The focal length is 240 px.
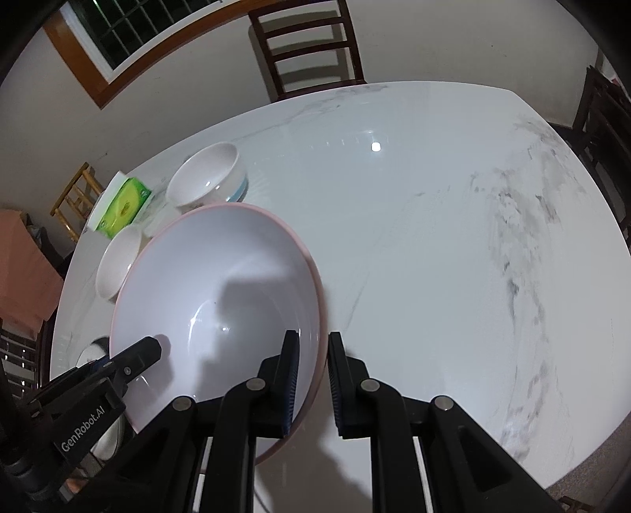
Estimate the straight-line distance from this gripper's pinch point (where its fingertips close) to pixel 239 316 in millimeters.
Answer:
72

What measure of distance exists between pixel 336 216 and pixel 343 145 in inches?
5.18

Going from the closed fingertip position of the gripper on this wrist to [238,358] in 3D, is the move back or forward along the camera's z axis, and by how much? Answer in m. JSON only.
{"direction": "forward", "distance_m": 0.039}

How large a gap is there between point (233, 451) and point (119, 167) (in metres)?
1.575

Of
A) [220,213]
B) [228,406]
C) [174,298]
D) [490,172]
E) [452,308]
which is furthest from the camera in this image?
[490,172]

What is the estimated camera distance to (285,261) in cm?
15.2

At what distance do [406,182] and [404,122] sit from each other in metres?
0.140

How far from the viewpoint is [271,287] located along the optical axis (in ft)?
0.545

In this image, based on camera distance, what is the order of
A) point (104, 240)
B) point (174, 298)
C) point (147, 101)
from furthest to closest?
1. point (147, 101)
2. point (104, 240)
3. point (174, 298)

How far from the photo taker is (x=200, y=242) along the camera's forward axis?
156 mm

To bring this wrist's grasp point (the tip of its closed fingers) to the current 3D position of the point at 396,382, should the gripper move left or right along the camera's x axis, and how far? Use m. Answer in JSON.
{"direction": "right", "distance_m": 0.068}

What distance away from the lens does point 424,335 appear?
0.605 feet

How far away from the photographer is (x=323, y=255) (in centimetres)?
24.2

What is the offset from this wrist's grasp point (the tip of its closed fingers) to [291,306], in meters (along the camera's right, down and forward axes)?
(-0.014, -0.014, 0.028)

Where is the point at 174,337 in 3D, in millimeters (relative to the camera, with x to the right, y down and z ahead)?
(-106, 49, 161)

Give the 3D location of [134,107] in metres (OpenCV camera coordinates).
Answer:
(-0.841, -0.788, 0.709)

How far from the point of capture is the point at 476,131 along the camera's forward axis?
26.7 cm

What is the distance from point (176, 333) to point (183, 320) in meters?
0.012

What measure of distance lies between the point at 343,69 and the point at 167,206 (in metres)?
0.939

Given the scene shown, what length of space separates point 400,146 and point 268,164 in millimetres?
192

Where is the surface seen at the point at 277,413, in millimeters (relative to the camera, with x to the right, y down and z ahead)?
(-11, 44, 67)

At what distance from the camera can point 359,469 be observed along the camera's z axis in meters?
0.149

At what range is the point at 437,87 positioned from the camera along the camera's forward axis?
1.125ft

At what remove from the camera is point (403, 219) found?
0.235 meters

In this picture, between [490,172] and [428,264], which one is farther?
[490,172]

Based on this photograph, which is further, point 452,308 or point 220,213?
point 452,308

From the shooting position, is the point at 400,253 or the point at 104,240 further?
the point at 104,240
